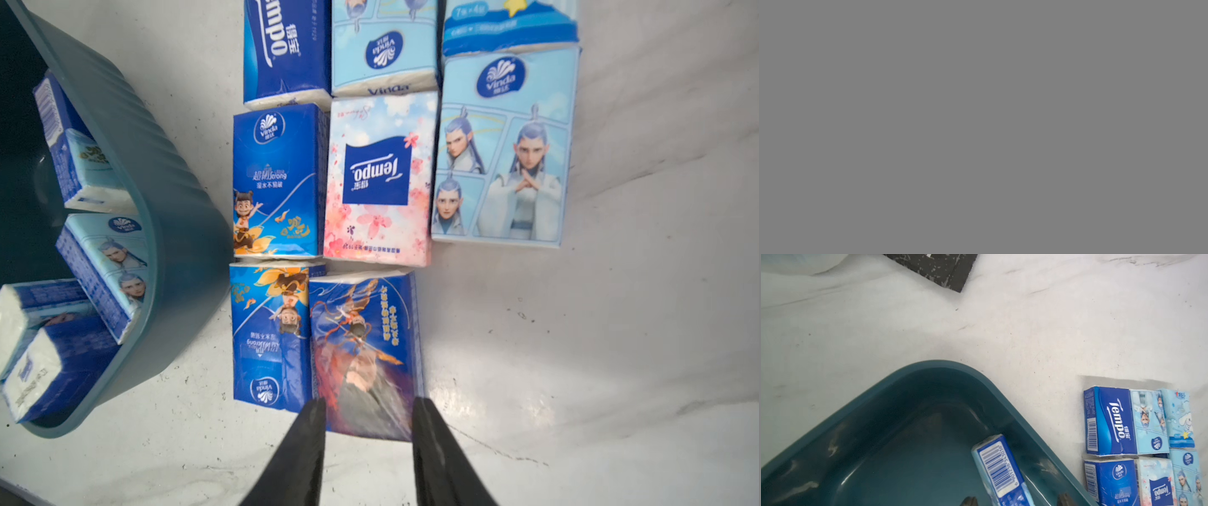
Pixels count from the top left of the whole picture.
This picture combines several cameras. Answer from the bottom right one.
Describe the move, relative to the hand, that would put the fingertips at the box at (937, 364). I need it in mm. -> Roughly 51 millimetres left, 48 millimetres up and 62 millimetres forward.
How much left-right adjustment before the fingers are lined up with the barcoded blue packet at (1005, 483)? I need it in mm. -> It comes to 5 millimetres left.
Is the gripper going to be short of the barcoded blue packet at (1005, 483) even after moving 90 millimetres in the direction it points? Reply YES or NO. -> NO.
